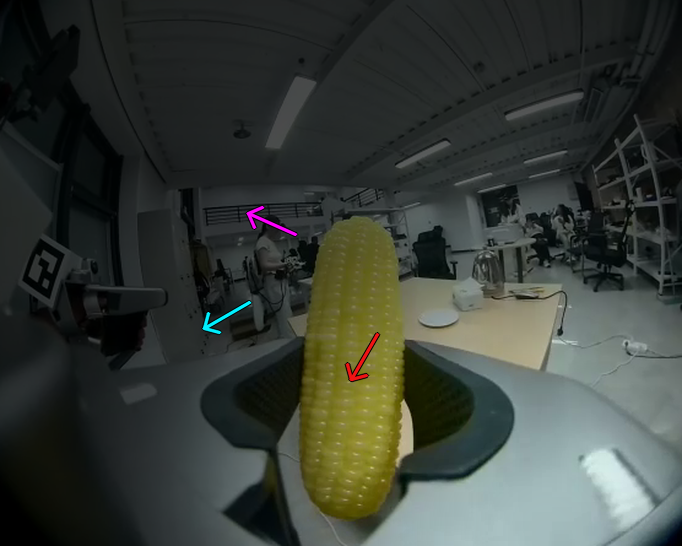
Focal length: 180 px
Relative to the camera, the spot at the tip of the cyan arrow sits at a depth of 8 ft.
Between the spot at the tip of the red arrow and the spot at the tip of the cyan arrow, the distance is 10 ft.
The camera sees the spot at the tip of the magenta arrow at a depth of 17 ft.
